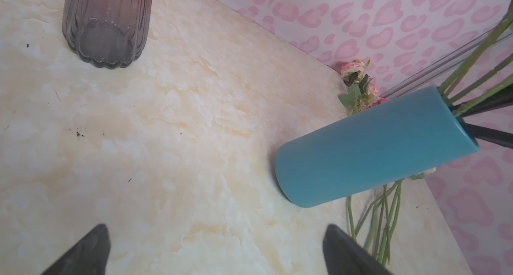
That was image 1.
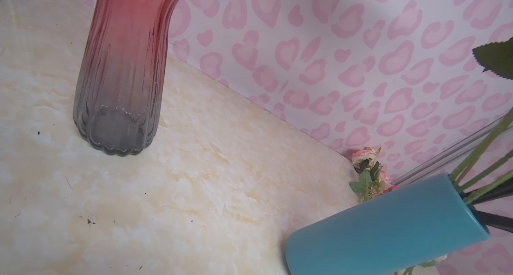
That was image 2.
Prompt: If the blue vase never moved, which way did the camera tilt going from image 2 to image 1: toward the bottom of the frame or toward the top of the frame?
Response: toward the bottom of the frame

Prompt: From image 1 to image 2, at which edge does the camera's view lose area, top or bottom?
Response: bottom

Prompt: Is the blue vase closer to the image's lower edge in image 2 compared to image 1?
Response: yes

